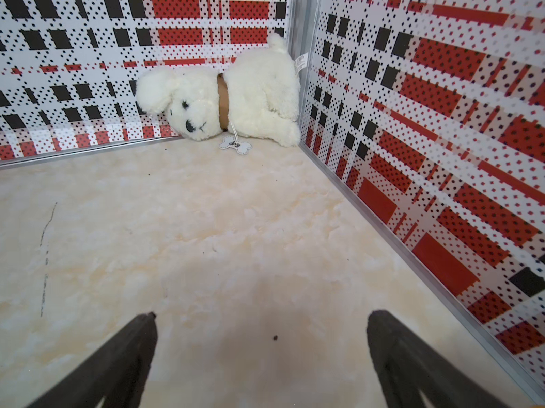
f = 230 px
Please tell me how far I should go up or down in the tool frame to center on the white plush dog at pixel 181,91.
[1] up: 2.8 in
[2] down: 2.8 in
1
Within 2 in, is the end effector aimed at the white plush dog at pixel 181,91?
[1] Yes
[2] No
2
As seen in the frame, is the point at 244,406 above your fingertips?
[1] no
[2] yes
1
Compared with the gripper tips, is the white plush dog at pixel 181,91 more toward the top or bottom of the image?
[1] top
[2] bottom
1
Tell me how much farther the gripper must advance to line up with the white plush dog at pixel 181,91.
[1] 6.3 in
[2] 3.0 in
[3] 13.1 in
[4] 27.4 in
3
